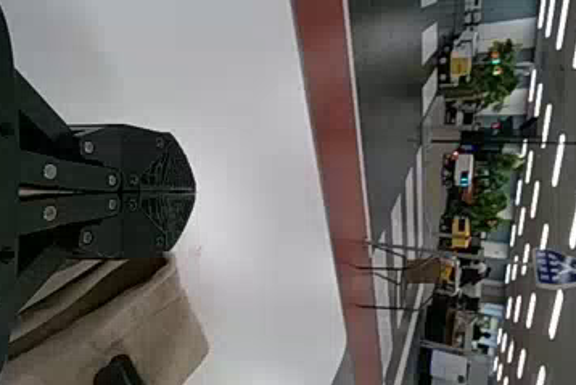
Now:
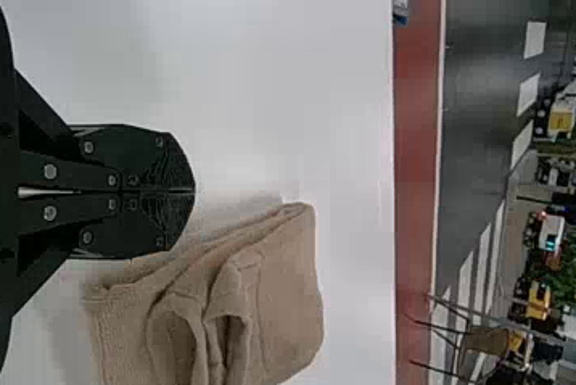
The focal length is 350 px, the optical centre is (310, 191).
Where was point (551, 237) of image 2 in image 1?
[464, 174]
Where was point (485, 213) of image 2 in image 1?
[406, 159]
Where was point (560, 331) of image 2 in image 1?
[480, 255]
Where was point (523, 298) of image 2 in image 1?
[448, 232]
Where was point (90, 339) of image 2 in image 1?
out of view
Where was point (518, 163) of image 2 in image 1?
[429, 109]
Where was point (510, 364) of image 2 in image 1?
[444, 292]
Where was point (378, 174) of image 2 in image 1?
[283, 69]
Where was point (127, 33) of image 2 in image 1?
out of view
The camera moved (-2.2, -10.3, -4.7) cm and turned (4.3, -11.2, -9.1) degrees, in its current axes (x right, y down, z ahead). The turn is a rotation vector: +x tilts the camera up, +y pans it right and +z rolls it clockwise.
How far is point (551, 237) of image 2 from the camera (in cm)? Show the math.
Same point in image 1: (464, 174)
Lens distortion: small
With the camera's turn undone = (464, 174) rotated by (-4.3, 11.2, 9.1) degrees = (553, 233)
Parallax in y = 233 − 237 = -4 px, too small to triangulate
Depth ≈ 809.2 cm
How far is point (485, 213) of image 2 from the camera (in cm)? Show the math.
Same point in image 1: (406, 159)
Lens distortion: small
With the camera's turn undone = (406, 159) rotated by (-4.3, 11.2, 9.1) degrees = (486, 206)
Parallax in y = 206 − 213 = -7 px, too small to triangulate
Depth ≈ 503.1 cm
